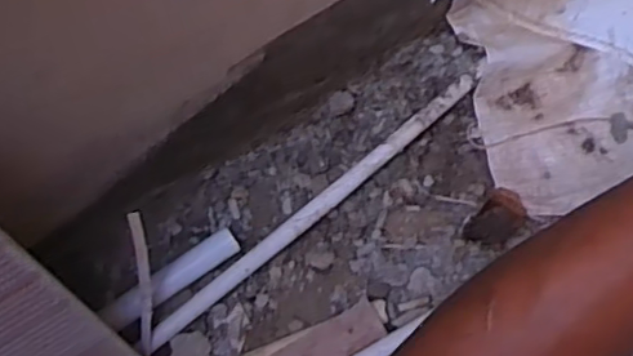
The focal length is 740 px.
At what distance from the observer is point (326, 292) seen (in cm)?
64.8

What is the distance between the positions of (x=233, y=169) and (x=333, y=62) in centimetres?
13.4

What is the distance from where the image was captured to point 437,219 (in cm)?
66.4

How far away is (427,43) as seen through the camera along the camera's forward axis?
2.342 ft

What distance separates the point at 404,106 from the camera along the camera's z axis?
0.717 metres

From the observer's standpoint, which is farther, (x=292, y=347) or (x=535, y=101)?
(x=535, y=101)

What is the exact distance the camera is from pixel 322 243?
2.231ft

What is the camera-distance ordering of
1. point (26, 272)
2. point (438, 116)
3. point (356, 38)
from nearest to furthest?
point (26, 272) → point (356, 38) → point (438, 116)

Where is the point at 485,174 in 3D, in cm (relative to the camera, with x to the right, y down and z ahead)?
(15.3, -0.3, 67.2)

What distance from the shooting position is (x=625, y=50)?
2.283 ft

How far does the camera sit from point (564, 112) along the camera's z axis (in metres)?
0.685

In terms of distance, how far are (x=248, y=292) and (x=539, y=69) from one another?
13.56 inches

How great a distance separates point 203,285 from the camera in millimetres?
643

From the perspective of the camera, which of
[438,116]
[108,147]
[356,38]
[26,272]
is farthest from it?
[438,116]

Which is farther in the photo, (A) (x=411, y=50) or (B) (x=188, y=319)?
(A) (x=411, y=50)

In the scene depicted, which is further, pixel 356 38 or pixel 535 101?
pixel 535 101

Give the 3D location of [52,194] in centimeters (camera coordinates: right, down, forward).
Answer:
(-19.3, 1.2, 53.7)

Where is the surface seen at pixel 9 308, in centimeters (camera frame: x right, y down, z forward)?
(-19.8, 8.4, 47.2)

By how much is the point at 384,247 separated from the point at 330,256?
0.050 metres

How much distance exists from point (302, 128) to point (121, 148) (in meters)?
0.209

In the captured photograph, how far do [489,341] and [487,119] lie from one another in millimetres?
433

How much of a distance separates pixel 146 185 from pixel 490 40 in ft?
1.123

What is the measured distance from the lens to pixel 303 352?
629 millimetres
